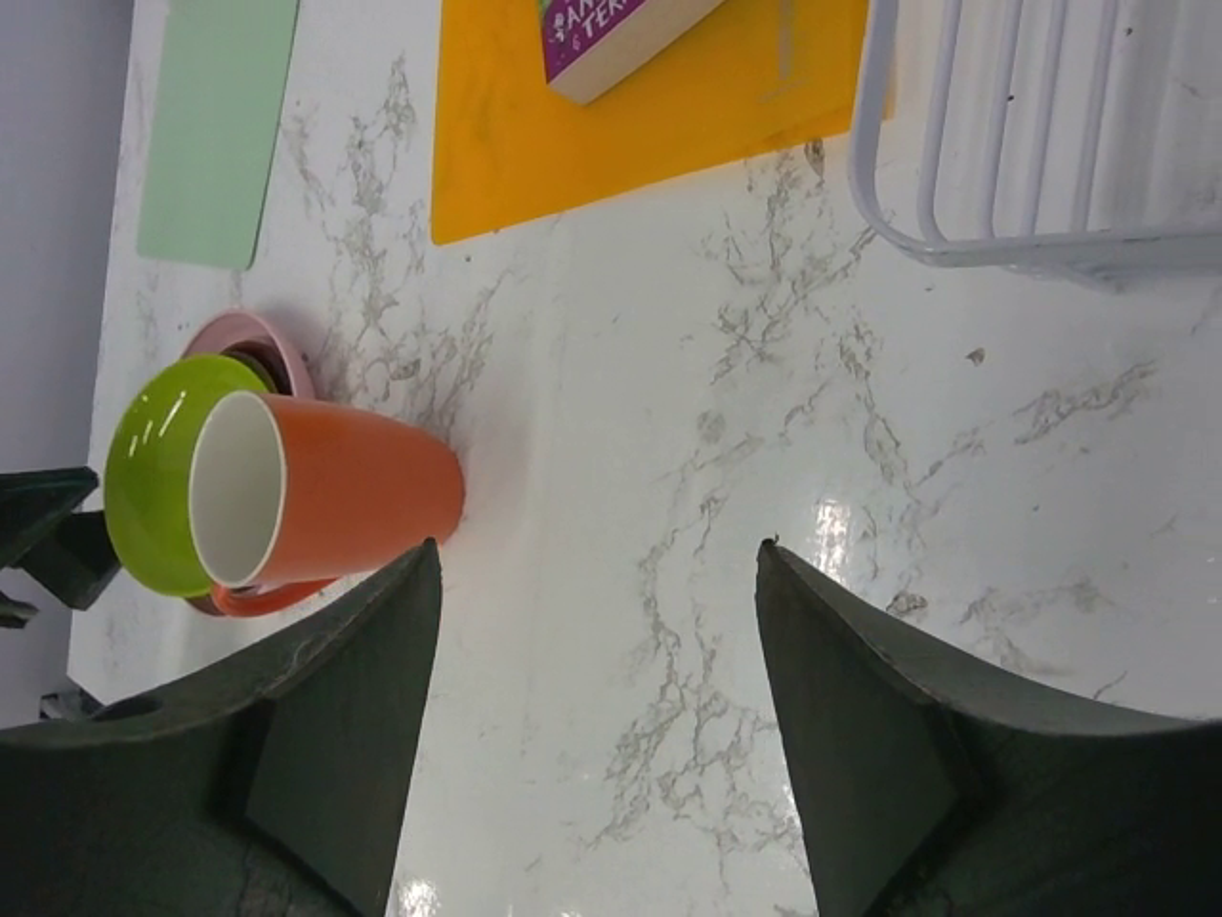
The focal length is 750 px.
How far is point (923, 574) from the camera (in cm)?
23.9
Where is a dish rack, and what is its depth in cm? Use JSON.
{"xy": [1051, 247], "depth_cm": 12.8}
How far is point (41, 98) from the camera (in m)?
0.689
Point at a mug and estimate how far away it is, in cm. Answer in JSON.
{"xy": [312, 491], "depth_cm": 29.6}
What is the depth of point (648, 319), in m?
0.312
